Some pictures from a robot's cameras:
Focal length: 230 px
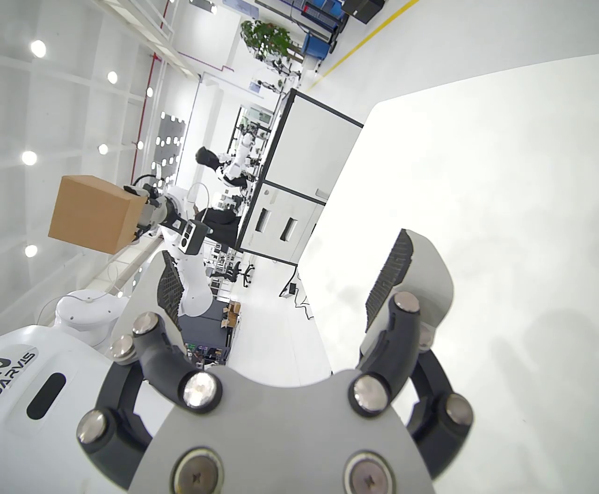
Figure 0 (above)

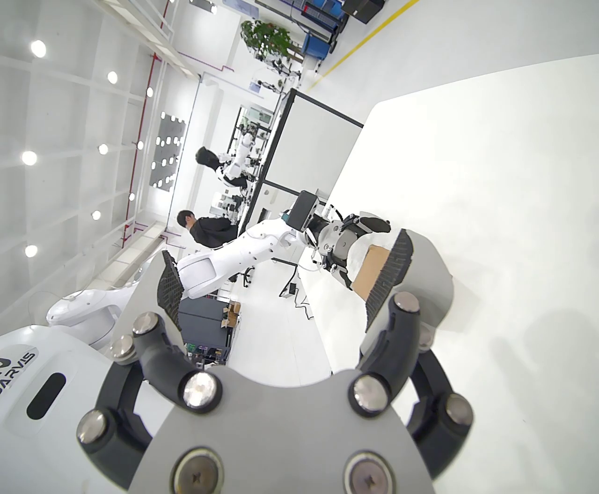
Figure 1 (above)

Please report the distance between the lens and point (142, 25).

3.36 meters

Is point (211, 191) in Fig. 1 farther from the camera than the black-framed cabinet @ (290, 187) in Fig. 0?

yes

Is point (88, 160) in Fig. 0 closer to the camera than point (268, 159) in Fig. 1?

no

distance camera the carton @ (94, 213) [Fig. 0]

0.28 meters

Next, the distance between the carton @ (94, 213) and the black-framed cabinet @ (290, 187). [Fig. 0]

0.82 meters

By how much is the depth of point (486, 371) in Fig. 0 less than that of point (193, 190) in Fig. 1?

5.53 meters

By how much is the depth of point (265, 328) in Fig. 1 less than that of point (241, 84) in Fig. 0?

2.19 meters

